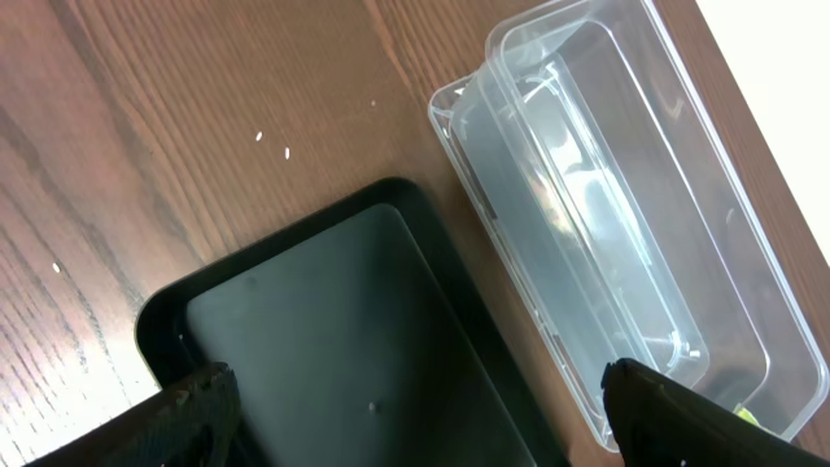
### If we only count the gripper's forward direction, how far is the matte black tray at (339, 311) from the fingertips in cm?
I'd say 16.8 centimeters.

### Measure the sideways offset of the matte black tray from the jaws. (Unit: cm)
Should be 5.4 centimeters left.

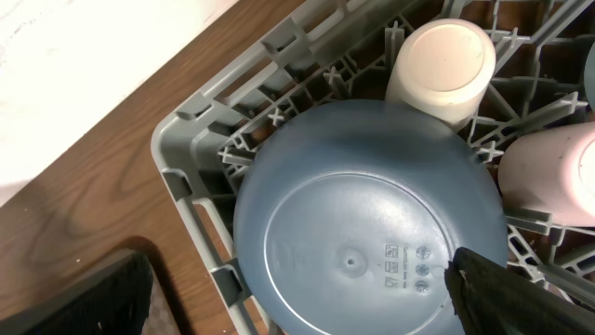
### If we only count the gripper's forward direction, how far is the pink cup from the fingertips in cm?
I'd say 9.2 centimeters.

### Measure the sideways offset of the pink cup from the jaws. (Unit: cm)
Should be 15.1 centimeters right.

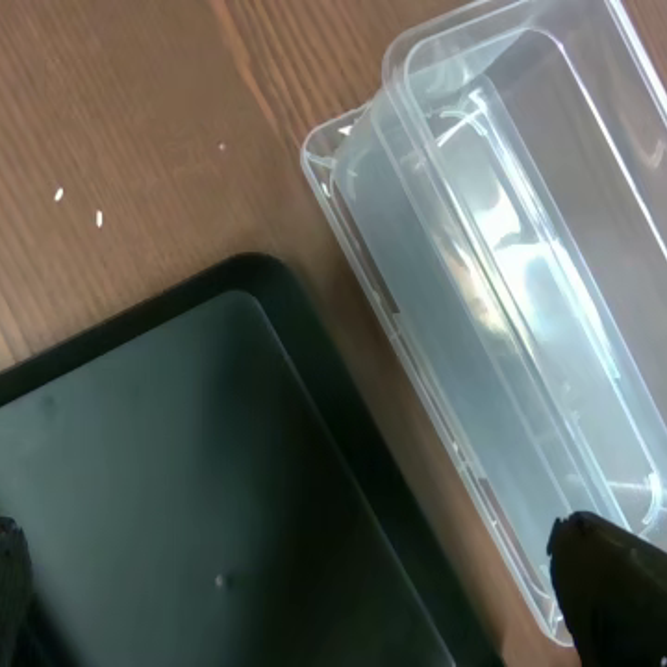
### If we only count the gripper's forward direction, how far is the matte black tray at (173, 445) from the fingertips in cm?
I'd say 16.8 centimeters.

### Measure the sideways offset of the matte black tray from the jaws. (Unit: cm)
Should be 5.4 centimeters left.

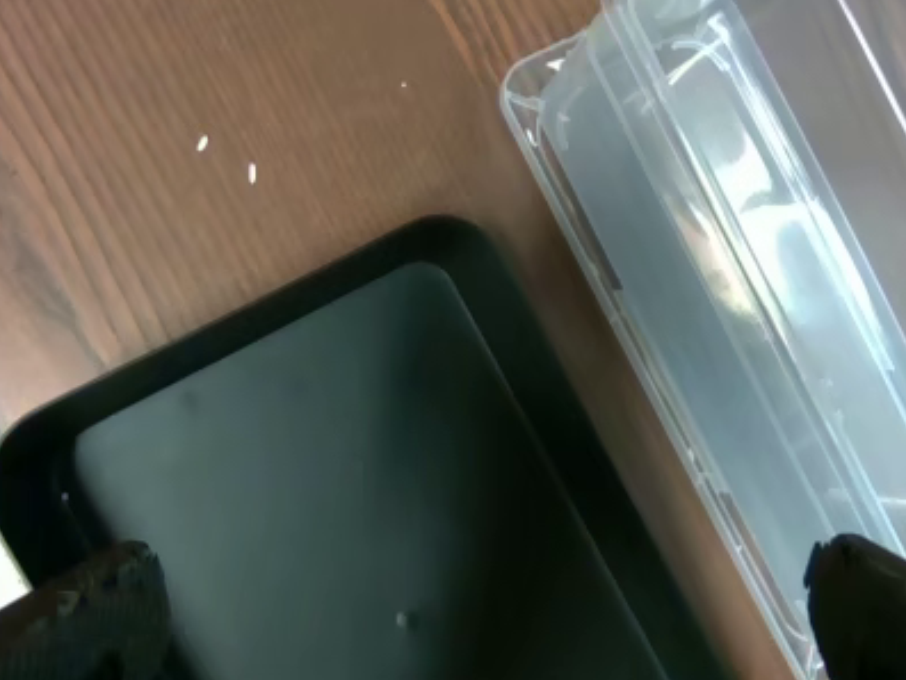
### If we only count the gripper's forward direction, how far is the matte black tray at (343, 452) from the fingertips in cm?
I'd say 16.8 centimeters.

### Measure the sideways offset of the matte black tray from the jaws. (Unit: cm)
Should be 5.4 centimeters left.

